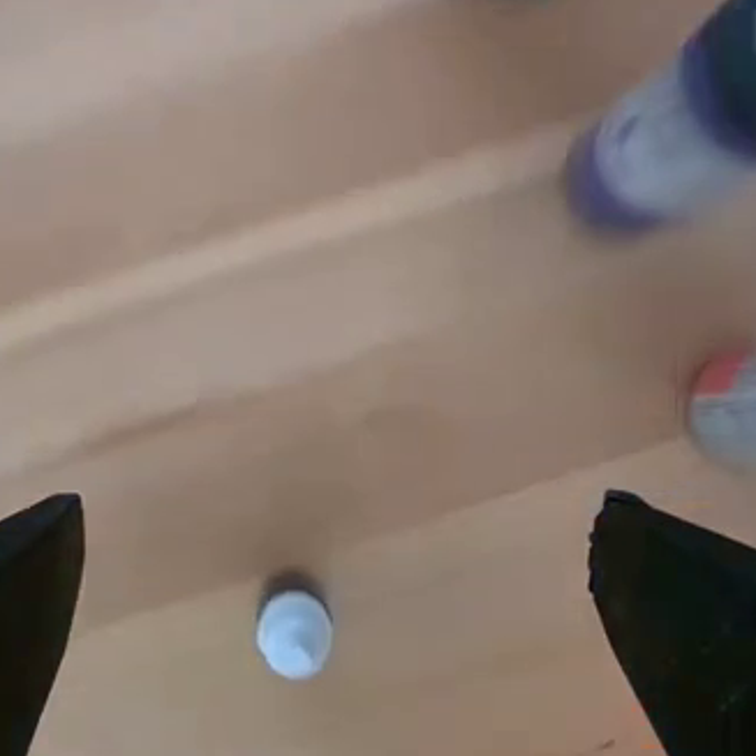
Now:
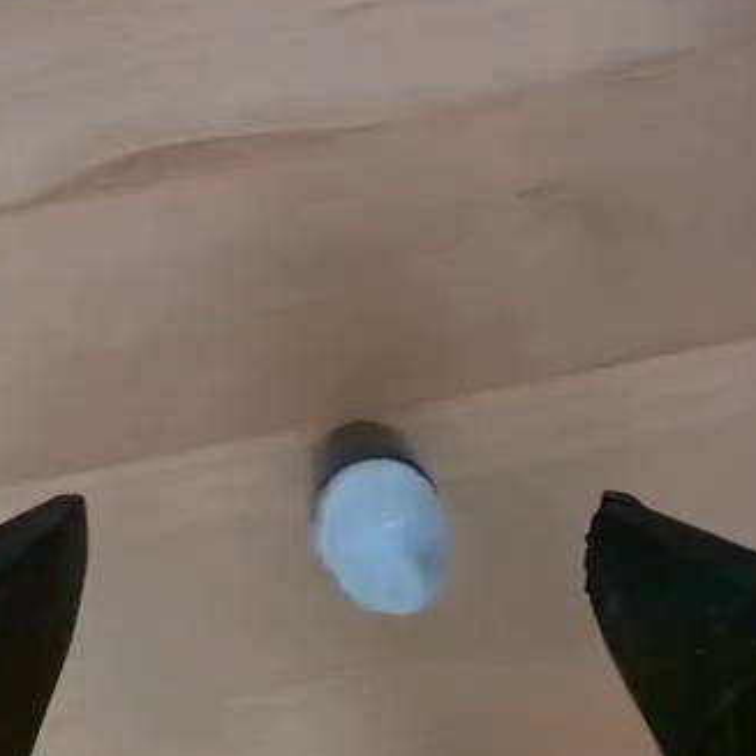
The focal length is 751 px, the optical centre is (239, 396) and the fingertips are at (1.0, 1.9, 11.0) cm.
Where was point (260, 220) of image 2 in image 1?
[212, 452]
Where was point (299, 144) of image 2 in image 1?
[232, 404]
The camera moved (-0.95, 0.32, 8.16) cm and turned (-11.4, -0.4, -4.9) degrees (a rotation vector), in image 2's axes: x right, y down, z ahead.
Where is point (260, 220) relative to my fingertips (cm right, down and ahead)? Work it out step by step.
Same point in image 1: (212, 452)
Lens distortion: small
Corrected for the turn = (212, 452) rotated by (11.4, 0.4, 4.9) degrees = (219, 300)
Shift in y = 300 − 220 = 80 px
Pixels from centre = 300 − 396 = -96 px
Depth = (focal length × move down − pixels from centre × move ahead) / shift = (751 × 0.32 − (-96) × 8.16) / 80 = (240.32 − (-783.36)) / 80 = 1023.68 / 80 = 12.8 cm
Right of the camera = (x − centre x) × depth / focal length = (260 − 239) × 12.8 / 751 = 0.4 cm
Down from the camera = (y − centre y) × depth / focal length = (220 − 396) × 12.8 / 751 = -3.0 cm
From the fingertips = (right, down, depth) − fingertips = (0.4, -3.0, 12.8) − (1.0, 1.9, 11.0) = (-0.6, -4.9, 1.8) cm
Between the fingers? no
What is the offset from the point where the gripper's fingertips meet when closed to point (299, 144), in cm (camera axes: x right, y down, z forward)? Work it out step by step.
Same point in image 1: (232, 404)
Lens distortion: small
Corrected for the turn = (232, 404) rotated by (11.4, 0.4, 4.9) degrees = (243, 253)
Shift in y = 253 − 144 = 109 px
Pixels from centre = 253 − 396 = -143 px
Depth = (focal length × move down − pixels from centre × move ahead) / shift = (751 × 0.32 − (-143) × 8.16) / 109 = (240.32 − (-1166.88)) / 109 = 1407.2 / 109 = 12.9 cm
Right of the camera = (x − centre x) × depth / focal length = (299 − 239) × 12.9 / 751 = 1.0 cm
Down from the camera = (y − centre y) × depth / focal length = (144 − 396) × 12.9 / 751 = -4.3 cm
From the fingertips = (right, down, depth) − fingertips = (1.0, -4.3, 12.9) − (1.0, 1.9, 11.0) = (0.0, -6.2, 1.9) cm
Between the fingers? no
